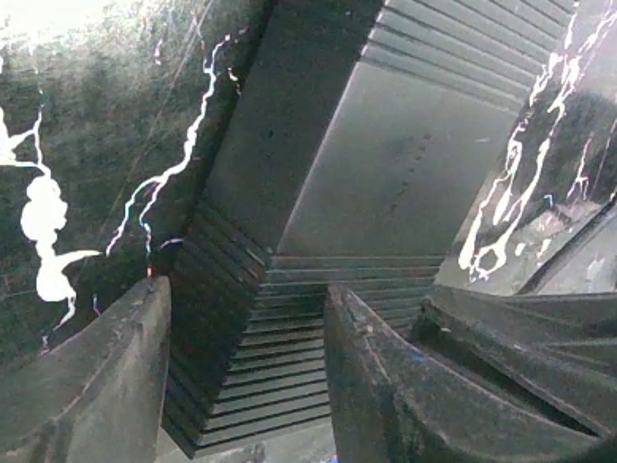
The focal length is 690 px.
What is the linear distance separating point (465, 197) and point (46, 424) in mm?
118

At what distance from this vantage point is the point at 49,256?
125 millimetres

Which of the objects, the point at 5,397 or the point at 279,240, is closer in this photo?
the point at 5,397

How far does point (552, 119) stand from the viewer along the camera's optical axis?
0.252 metres

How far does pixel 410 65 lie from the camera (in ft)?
0.420

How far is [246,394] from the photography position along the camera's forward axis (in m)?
0.148

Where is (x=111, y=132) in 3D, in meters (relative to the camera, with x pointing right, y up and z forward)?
(-0.036, 0.018, 0.121)

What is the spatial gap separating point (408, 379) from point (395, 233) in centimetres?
6.6

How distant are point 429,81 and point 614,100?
18.3 centimetres

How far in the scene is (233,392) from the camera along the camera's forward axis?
0.145 m

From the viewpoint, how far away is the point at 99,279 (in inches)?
5.40

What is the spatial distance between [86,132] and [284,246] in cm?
4.2

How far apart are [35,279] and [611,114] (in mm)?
247

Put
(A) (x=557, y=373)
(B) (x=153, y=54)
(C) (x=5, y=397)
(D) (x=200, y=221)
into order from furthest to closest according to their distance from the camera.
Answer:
1. (A) (x=557, y=373)
2. (D) (x=200, y=221)
3. (B) (x=153, y=54)
4. (C) (x=5, y=397)

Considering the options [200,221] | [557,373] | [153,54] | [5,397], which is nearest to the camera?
[5,397]

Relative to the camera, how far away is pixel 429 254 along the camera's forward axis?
0.168 m

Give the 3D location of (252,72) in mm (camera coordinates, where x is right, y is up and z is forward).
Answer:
(-11, 31, 134)

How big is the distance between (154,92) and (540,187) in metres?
0.195

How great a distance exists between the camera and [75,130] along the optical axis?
0.116 meters

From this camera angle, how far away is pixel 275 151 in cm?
12.9

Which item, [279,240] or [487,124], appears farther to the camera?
[487,124]

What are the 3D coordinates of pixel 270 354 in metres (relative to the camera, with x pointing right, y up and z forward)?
(-0.008, -0.026, 0.146)
